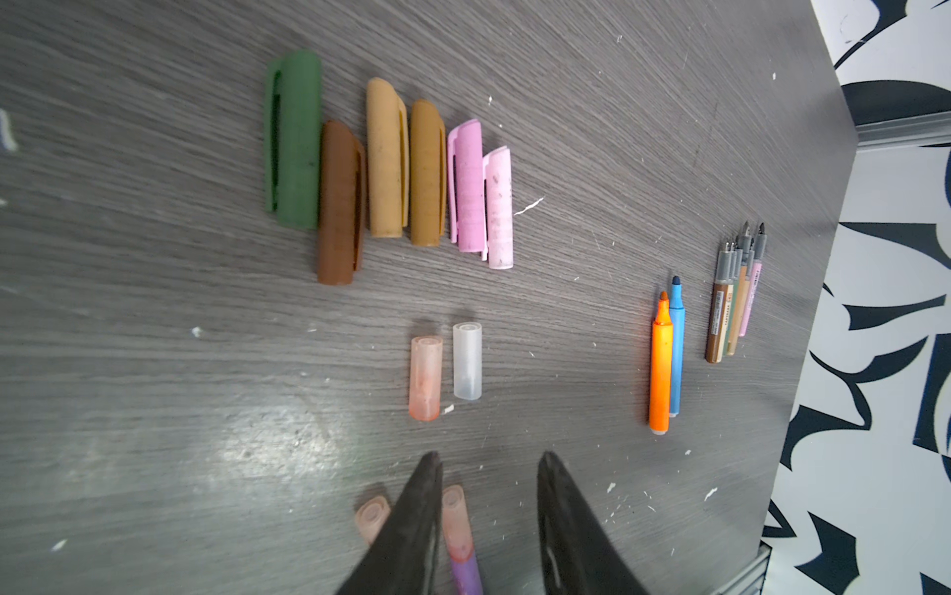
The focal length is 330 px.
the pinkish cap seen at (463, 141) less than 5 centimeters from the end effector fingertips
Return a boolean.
false
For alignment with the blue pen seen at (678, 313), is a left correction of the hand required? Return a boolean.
false
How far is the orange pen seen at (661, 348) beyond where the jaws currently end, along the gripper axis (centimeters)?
16.3 centimeters
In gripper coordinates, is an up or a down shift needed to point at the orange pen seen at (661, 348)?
down
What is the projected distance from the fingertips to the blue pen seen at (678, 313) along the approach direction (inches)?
7.2 inches
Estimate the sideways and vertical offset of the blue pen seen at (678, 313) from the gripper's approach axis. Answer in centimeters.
right: 16.7 centimeters; down: 6.2 centimeters
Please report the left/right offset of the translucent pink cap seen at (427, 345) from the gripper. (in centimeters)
left: 2.8 centimeters
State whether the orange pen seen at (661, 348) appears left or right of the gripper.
right
